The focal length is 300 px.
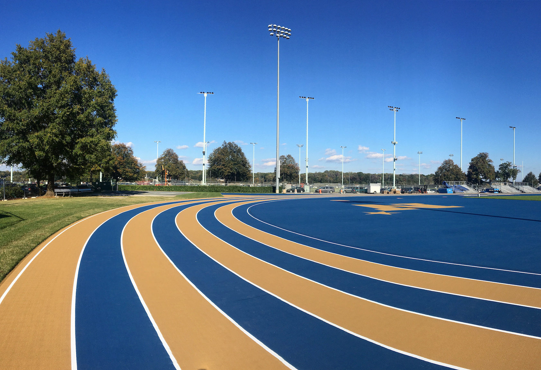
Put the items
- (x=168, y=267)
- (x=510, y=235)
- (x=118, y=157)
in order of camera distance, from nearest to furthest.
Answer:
1. (x=168, y=267)
2. (x=510, y=235)
3. (x=118, y=157)

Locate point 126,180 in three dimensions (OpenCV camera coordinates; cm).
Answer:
(-3717, -109, 7811)

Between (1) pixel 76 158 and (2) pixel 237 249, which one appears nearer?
(2) pixel 237 249

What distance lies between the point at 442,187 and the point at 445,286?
249 feet

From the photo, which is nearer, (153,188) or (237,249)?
(237,249)

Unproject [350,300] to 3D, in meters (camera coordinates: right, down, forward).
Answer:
(1.56, 2.24, 5.85)

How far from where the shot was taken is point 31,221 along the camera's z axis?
14.5 m

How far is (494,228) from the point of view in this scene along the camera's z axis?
568 inches

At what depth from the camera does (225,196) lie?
127 feet

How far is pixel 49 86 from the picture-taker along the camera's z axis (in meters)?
29.6

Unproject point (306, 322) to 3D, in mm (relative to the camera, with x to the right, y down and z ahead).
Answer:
(593, 2254, 4939)

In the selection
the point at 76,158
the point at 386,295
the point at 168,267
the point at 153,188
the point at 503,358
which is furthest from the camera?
the point at 153,188

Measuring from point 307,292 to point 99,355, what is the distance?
378cm

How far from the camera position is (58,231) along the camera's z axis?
40.4 ft

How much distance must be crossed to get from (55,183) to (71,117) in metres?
27.2

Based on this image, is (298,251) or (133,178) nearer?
(298,251)

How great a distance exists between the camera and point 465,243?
37.1ft

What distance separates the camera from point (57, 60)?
3071 centimetres

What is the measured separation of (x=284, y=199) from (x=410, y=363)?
1222 inches

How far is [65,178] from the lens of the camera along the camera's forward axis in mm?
49550

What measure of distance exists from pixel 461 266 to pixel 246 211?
14665 mm

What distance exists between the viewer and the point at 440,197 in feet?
149

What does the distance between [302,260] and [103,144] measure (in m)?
28.8
